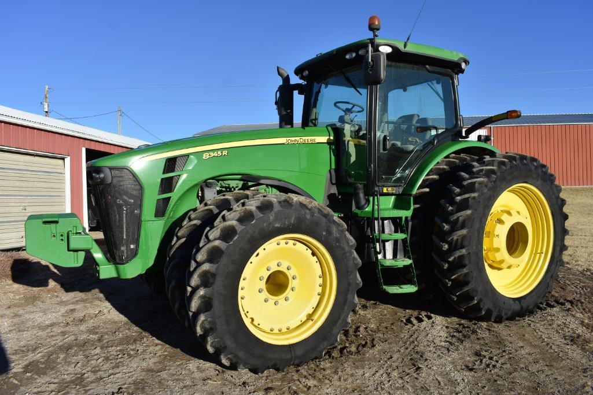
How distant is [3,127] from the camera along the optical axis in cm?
977

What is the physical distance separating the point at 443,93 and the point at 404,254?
1800mm

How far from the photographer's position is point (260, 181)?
3.91m

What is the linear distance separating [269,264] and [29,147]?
9402 millimetres

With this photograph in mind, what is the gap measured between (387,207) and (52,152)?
9.77 metres

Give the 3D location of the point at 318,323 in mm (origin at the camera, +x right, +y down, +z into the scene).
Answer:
(162, 930, 3396)

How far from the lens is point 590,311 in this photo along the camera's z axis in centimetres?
434

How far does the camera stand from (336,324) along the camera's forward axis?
3436 mm

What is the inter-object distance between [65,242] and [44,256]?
0.17 meters

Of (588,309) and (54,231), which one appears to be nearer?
(54,231)

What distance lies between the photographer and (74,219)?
353 centimetres

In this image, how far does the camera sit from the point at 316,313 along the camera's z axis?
11.3 ft

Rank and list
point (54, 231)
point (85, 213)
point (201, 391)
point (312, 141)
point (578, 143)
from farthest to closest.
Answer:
point (578, 143), point (85, 213), point (312, 141), point (54, 231), point (201, 391)

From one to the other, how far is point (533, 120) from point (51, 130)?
25.1 metres

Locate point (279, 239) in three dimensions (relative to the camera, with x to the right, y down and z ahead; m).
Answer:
(-0.12, 0.30, 3.29)

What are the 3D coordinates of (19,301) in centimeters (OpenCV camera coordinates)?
(-324, 121, 539)

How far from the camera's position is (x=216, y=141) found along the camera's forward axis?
3.80 meters

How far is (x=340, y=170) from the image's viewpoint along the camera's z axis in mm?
4371

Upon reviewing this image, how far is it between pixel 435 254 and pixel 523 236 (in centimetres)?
123

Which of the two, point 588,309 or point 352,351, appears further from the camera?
point 588,309

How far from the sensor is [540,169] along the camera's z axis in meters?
4.55

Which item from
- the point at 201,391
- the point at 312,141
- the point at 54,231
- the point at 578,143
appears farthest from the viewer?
the point at 578,143

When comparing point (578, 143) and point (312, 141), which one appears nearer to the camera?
point (312, 141)
